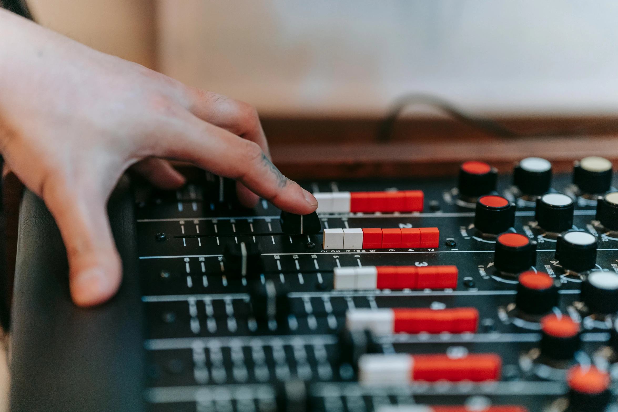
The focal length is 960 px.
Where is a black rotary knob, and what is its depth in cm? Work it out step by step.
Position in the image: (536, 293)
Edges: (532, 270), (539, 314)
Apparent size = sqrt((539 - 532)^2 + (314 - 270)^2) = 45 px
True size ≈ 1.7 cm
Distance = focal length * true size / apparent size = 960 * 1.7 / 45 = 36.3 cm
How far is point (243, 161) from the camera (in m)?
0.42
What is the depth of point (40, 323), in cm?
35.7
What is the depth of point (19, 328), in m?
0.36
